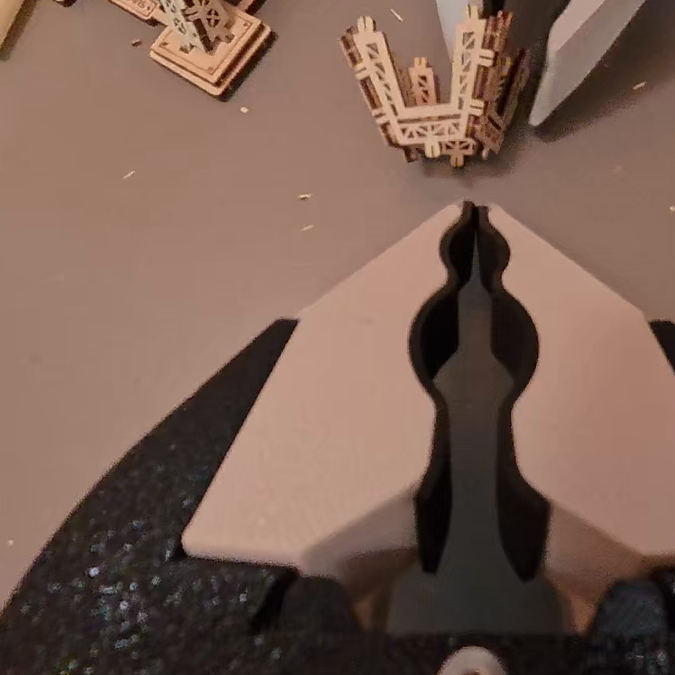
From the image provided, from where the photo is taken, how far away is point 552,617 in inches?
5.38

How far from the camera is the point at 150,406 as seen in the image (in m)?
0.17

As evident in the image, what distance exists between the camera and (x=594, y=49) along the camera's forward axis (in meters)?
0.12

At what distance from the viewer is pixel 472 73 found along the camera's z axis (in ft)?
0.42

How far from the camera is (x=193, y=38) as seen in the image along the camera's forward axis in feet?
0.55

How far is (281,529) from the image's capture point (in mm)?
72

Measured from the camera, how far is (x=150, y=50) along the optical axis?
0.601ft

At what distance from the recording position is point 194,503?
77mm
